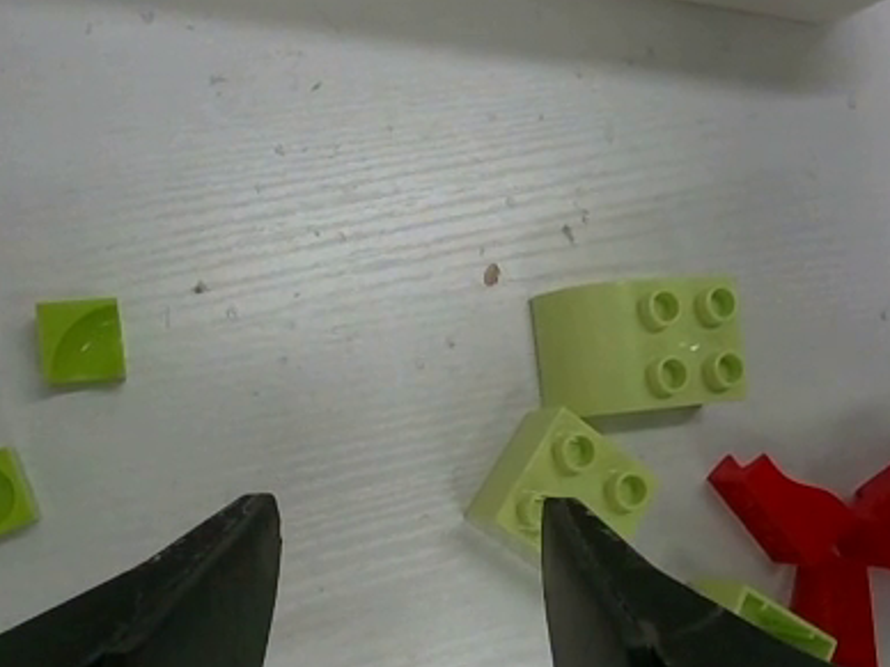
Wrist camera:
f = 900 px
With the gripper at the image centre, which of its sides is less likely to bump the curved lime brick @ <81, 347>, left or right? right
To move the curved lime brick @ <81, 347> to the centre of the picture, should it be slid right or left? right
